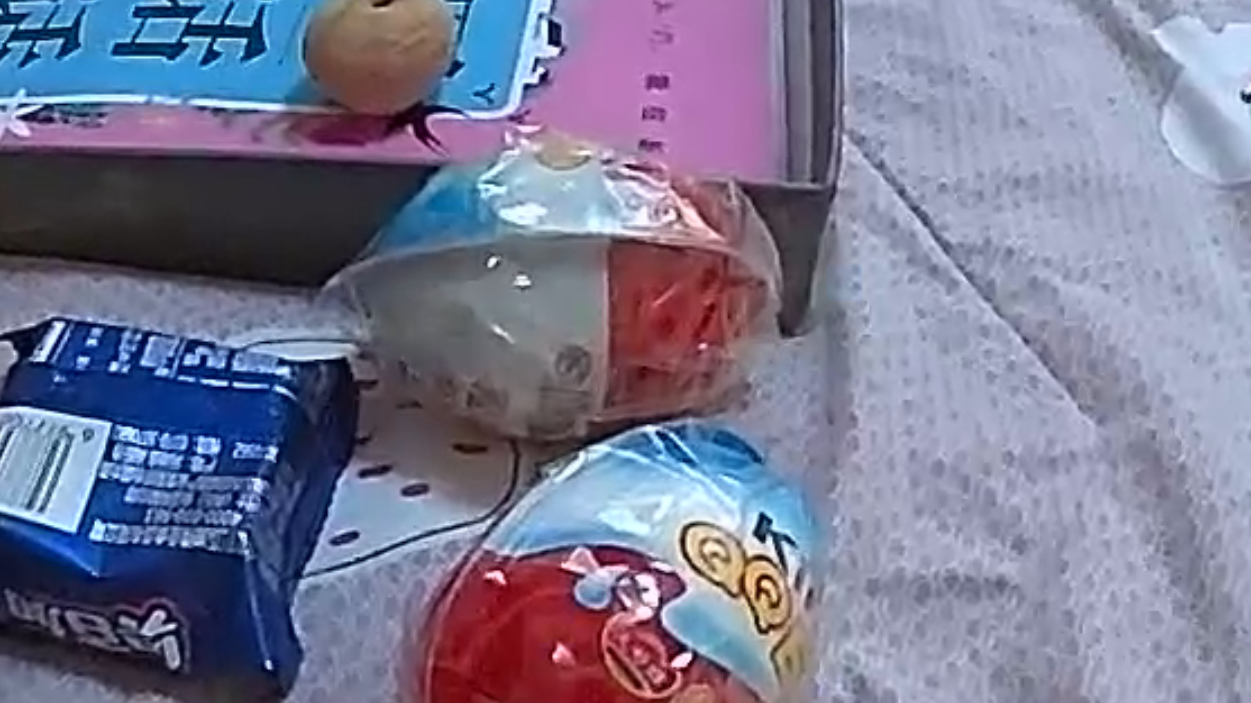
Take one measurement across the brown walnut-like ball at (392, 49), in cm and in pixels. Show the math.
True span ≈ 3.3 cm
Opposite edges: (304, 49), (454, 49)
Span in pixels = 454 − 304 = 150 px
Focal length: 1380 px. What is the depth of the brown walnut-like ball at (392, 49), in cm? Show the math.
Distance = focal length × true span / span in pixels = 1380 × 3.3 / 150 = 30.4 cm
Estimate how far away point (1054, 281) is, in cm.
26.9
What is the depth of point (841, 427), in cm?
24.4
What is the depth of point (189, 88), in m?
0.30
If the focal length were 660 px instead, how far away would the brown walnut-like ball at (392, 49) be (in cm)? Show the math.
Distance = focal length × true span / span in pixels = 660 × 3.3 / 150 = 14.5 cm
